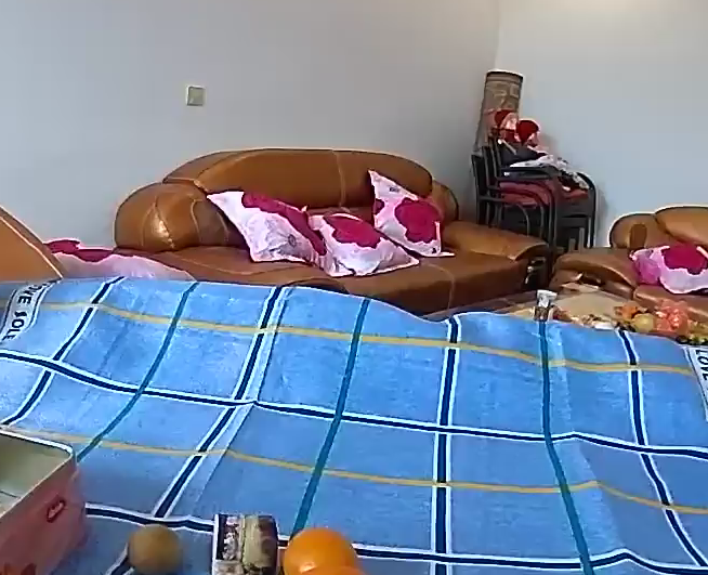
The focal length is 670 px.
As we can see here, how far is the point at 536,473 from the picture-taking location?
0.417 metres

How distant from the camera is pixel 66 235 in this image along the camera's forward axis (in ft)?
8.292

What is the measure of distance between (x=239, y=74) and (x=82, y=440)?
9.443 ft

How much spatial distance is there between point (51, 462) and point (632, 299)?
9.980 ft

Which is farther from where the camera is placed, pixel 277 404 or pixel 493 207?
pixel 493 207

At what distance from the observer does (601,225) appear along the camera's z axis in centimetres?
426.1

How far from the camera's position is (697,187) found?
151.15 inches

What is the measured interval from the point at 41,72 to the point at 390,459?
8.061ft

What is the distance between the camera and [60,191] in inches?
97.50

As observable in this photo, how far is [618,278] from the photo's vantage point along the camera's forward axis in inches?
128.00

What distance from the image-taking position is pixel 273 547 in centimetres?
29.0

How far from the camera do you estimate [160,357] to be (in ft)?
1.733

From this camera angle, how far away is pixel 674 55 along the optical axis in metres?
3.859

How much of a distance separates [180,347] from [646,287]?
3.099 metres

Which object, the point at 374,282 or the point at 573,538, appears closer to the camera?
the point at 573,538

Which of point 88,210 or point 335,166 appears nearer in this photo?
point 88,210

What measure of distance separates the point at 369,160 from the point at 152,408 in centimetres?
313.4

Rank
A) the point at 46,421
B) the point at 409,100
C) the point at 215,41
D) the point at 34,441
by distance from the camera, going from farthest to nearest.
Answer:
1. the point at 409,100
2. the point at 215,41
3. the point at 46,421
4. the point at 34,441

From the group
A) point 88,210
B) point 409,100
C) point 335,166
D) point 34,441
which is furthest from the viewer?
point 409,100

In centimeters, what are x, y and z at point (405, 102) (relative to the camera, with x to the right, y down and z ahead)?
(30.6, -114.7, 398.4)

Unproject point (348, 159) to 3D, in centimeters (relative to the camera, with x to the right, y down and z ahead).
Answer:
(-3.2, -66.0, 338.4)

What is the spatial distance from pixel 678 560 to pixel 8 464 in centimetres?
38.8

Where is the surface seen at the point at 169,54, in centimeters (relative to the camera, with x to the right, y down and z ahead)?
(-80.1, -105.0, 274.0)
